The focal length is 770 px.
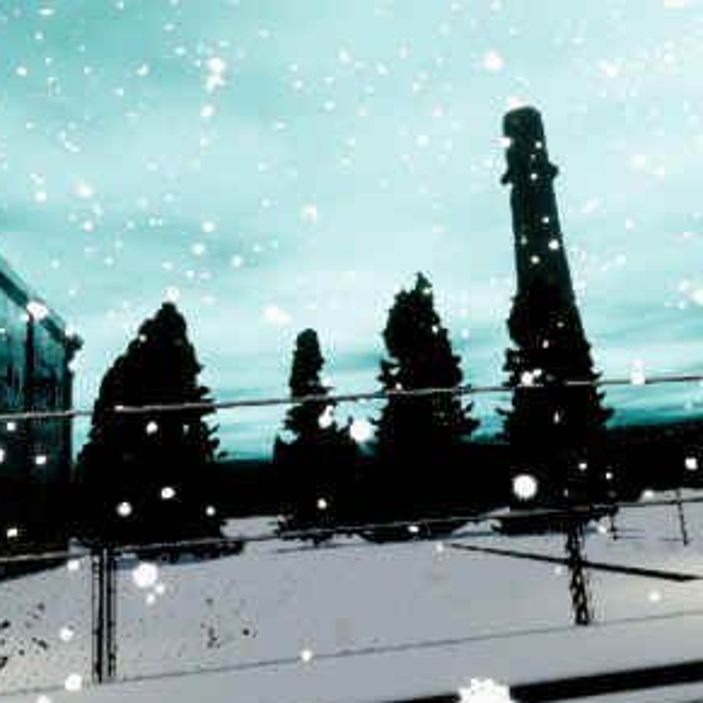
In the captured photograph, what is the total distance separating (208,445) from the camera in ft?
151

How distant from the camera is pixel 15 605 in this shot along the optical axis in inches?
864

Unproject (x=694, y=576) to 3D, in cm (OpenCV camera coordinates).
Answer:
(607, 393, 1348)

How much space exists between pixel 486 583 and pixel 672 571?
3936 millimetres

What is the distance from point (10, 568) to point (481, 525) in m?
33.5

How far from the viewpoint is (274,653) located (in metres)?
9.64

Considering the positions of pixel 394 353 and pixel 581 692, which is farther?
pixel 394 353

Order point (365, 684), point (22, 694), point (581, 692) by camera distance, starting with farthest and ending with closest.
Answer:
point (22, 694) → point (365, 684) → point (581, 692)

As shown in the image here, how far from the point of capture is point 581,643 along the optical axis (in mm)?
8394

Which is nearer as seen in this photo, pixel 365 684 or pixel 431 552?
pixel 365 684

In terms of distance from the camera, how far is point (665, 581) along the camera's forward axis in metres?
14.3

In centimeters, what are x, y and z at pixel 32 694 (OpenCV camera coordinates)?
(-330, 357, 852)

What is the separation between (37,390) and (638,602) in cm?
4683

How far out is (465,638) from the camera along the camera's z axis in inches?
366

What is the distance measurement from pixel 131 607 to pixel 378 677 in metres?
12.2

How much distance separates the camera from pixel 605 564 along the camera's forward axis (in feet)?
55.8

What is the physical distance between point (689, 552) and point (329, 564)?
12921 millimetres

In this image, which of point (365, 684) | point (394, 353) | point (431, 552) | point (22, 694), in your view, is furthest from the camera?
point (394, 353)

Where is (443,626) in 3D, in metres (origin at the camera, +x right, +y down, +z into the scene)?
(1.26, 3.64, 10.44)

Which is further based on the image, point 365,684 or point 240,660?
point 240,660

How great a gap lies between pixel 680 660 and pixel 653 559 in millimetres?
10642

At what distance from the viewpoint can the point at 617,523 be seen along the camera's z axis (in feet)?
149

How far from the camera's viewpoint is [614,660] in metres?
7.26
